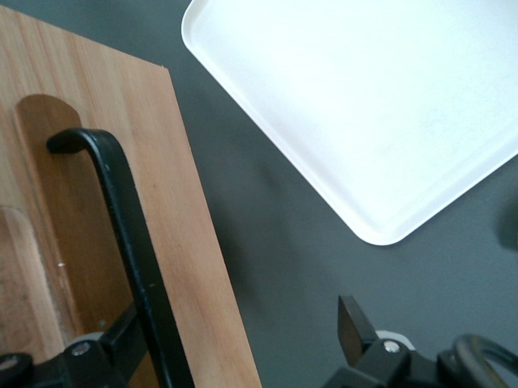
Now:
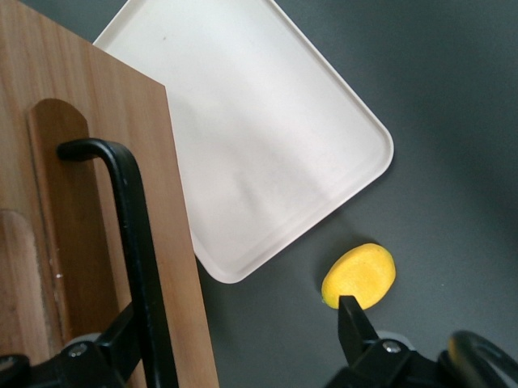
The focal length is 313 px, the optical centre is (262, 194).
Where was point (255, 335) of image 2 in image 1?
[418, 302]
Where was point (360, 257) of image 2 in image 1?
out of view
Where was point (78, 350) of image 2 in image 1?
on the gripper
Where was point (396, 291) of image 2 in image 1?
out of view
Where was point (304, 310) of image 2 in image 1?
[485, 271]
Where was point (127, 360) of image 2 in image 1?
on the gripper
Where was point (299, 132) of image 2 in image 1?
[471, 53]
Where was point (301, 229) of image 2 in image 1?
[478, 174]
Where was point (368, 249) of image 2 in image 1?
out of view
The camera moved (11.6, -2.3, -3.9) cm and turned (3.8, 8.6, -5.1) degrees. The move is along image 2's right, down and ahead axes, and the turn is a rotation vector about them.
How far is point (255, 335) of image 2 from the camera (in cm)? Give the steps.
Same point in image 1: (418, 302)
Lens distortion: small
Without the rotation = (418, 302) rotated by (-3.8, -8.6, 5.1) degrees = (356, 330)
Disparity in x = 356 - 255 = 101 px
Pixels from centre = 356 - 262 = 94 px
Depth = (focal length * move right - pixels from centre * move ahead) / disparity = (313 * 11.6 - 94 * (-3.9)) / 101 = (3630.8 - (-366.6)) / 101 = 3997.4 / 101 = 39.6 cm
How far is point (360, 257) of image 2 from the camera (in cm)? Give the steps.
Same point in image 1: out of view, so can't triangulate
Depth ≈ 31.4 cm
